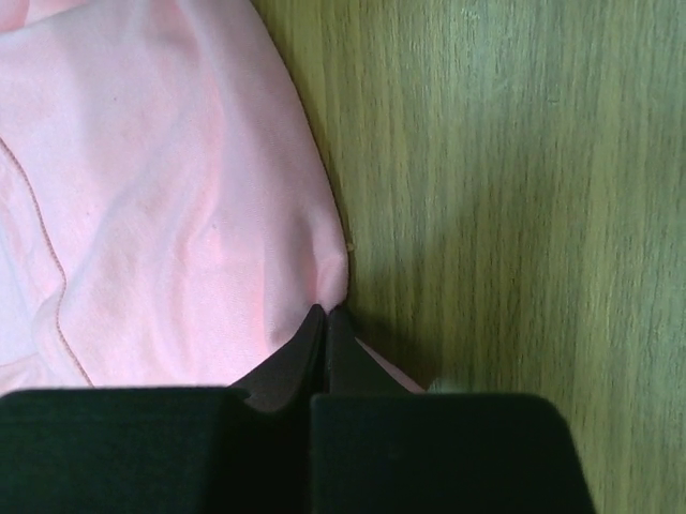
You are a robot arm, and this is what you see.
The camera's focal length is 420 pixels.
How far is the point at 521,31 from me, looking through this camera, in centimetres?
10.8 centimetres

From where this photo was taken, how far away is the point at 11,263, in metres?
0.234 metres

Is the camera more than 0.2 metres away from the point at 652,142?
nope

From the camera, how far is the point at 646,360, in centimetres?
11.0 centimetres

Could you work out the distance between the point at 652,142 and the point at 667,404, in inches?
2.7 inches

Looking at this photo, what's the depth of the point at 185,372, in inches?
7.2 inches

